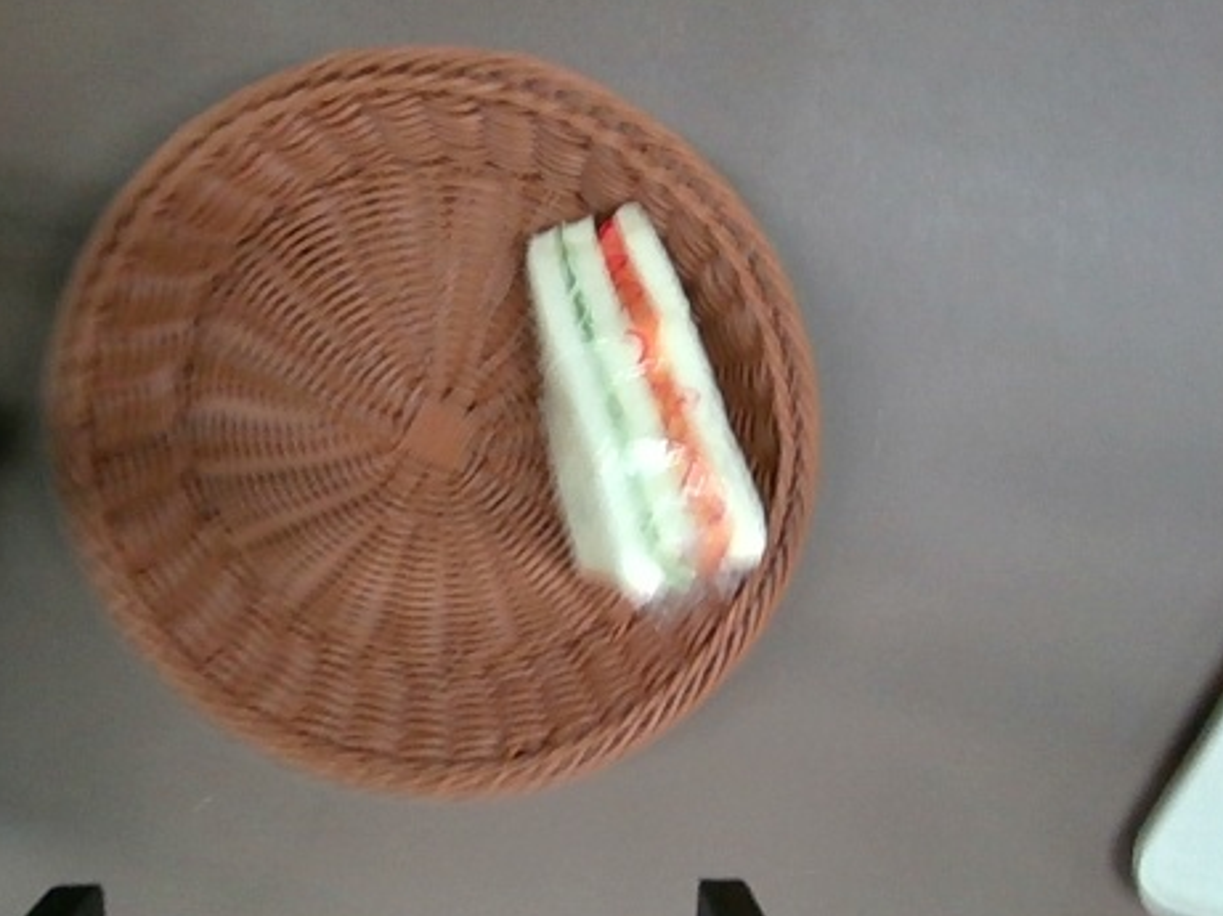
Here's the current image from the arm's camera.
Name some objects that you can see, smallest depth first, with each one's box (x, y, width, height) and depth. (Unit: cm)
wrapped sandwich: [528, 204, 239, 401]; 33.2 cm
brown wicker basket: [50, 50, 770, 747]; 42.4 cm

